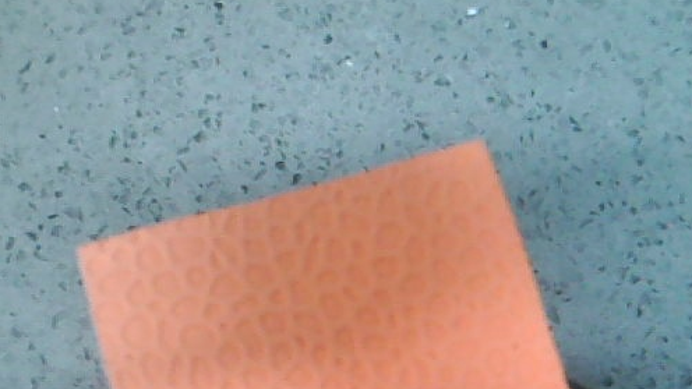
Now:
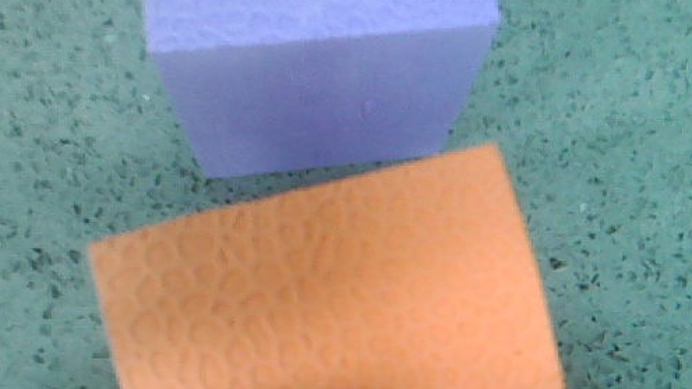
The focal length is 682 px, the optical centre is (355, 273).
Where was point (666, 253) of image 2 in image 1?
out of view
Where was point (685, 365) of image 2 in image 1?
out of view
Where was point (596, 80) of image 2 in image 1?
out of view
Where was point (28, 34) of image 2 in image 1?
out of view
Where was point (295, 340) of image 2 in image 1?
moved
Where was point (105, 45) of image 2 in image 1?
out of view
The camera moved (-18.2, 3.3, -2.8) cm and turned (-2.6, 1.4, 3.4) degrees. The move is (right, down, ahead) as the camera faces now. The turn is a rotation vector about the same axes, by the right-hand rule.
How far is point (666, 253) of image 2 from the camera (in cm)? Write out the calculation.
Match in image 1: out of view, so can't triangulate
Depth ≈ 17.2 cm
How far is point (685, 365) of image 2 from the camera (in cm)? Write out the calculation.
Match in image 1: out of view, so can't triangulate
Depth ≈ 16.6 cm
